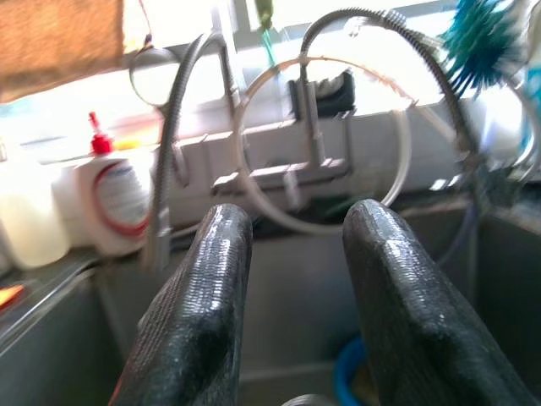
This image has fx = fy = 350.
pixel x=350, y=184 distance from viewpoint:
46 centimeters
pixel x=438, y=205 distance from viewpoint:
44 centimeters
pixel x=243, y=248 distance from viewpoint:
8 centimeters
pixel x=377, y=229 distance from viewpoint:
8 centimeters
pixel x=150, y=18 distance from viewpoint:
43 centimeters
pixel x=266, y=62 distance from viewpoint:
41 centimeters
